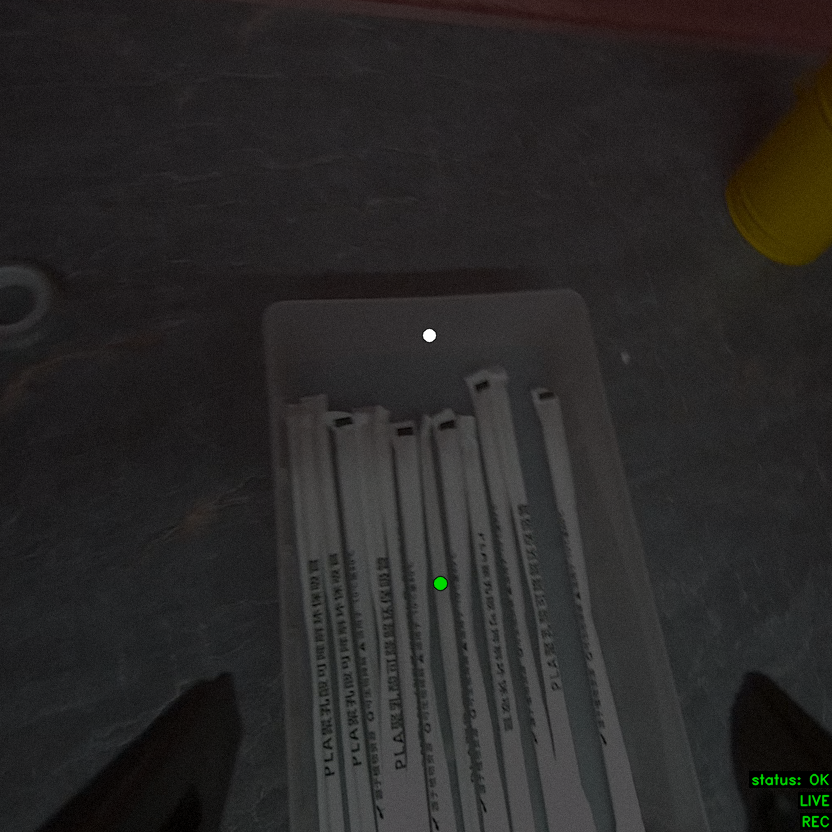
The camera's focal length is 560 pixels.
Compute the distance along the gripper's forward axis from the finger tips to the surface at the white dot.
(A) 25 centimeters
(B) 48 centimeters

A

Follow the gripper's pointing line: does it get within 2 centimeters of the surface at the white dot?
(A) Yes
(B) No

B

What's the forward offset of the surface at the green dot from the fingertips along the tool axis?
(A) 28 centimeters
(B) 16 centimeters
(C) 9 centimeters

B

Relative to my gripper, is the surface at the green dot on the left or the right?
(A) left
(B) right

A

